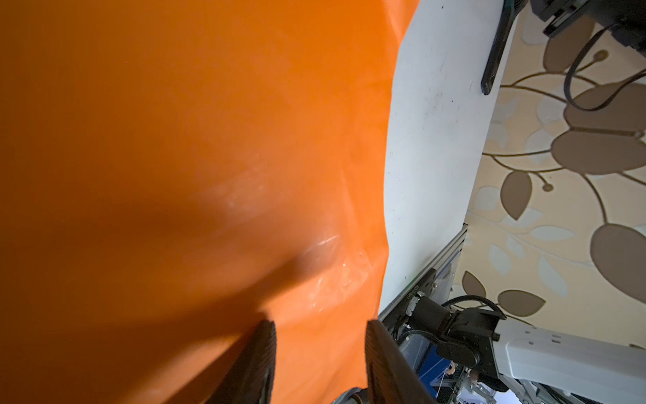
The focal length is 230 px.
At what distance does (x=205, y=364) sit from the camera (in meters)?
0.090

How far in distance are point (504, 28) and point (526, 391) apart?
0.489 metres

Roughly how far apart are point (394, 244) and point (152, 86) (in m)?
0.327

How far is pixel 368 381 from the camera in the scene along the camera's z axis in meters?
0.087

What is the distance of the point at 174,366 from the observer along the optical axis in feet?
0.271

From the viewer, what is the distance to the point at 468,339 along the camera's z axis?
0.366 metres

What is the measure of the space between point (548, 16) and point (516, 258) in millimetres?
519

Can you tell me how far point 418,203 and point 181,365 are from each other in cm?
33.3

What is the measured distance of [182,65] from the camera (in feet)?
0.162

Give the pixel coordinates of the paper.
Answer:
(167, 136)

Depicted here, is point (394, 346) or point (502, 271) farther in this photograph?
point (502, 271)

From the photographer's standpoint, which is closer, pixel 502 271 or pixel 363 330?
pixel 363 330

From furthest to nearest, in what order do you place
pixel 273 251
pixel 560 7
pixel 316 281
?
pixel 560 7, pixel 316 281, pixel 273 251

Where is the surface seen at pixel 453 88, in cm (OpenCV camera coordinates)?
(17.6, -14.3, 31.5)

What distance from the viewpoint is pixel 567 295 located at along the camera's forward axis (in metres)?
0.529

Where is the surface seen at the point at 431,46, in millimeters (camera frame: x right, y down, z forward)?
(115, -155, 248)

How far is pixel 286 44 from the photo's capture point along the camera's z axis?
0.199ft

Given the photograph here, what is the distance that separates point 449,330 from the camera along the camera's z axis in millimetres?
395
